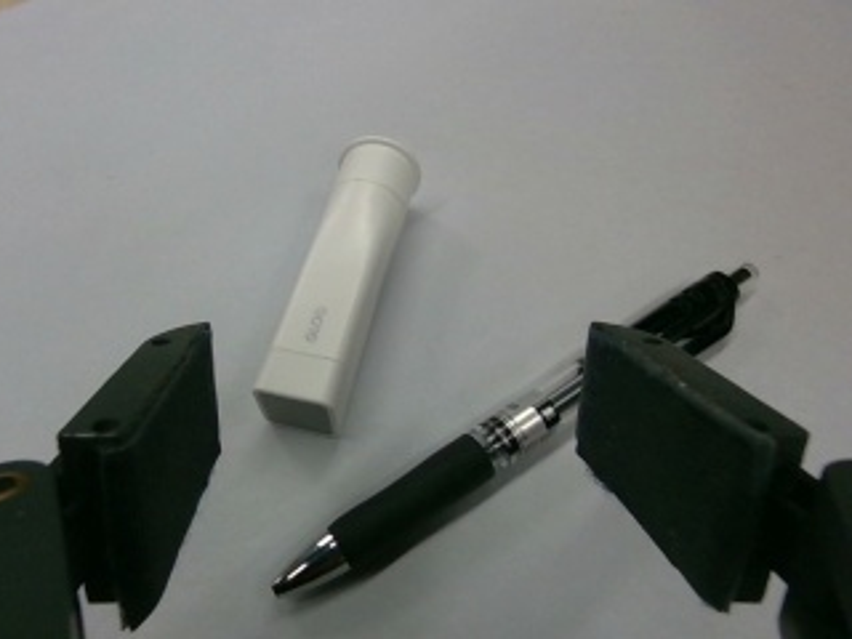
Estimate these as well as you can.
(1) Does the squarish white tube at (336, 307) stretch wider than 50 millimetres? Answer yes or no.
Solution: No
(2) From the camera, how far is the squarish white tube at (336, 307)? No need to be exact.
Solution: ~145 millimetres
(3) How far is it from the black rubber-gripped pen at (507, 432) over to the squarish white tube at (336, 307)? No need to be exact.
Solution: ~51 millimetres
